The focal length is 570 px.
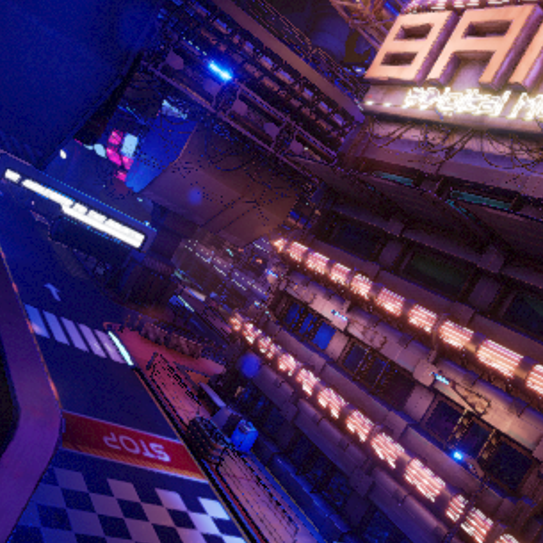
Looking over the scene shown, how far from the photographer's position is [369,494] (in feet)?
69.9

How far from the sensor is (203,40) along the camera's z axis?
3260 cm

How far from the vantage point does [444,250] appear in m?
23.1

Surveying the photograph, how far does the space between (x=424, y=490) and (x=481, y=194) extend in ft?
38.1

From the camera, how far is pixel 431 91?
25372 mm

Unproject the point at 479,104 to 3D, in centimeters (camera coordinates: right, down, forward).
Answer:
(802, -656, 2316)

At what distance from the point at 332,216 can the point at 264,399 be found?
983 cm

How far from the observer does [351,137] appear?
97.4ft

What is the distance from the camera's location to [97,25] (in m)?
14.1

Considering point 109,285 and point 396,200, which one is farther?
point 109,285

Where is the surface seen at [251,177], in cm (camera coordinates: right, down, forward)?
(-146, -630, 3797)

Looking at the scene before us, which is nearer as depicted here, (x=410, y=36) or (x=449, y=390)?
(x=449, y=390)

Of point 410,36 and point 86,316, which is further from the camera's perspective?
point 86,316

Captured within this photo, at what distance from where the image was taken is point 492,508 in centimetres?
1816

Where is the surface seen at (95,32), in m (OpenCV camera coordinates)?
(-4.55, -6.11, 14.17)

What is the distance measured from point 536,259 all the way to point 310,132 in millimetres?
22144

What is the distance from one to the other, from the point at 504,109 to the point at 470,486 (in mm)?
13611

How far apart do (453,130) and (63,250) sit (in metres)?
34.5

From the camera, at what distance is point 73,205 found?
660 inches

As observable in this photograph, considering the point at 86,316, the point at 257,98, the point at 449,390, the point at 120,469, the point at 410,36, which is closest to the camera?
the point at 120,469

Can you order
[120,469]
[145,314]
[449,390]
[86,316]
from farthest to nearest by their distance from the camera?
[145,314] → [86,316] → [449,390] → [120,469]

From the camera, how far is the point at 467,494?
61.3 feet

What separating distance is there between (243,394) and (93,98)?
628 inches
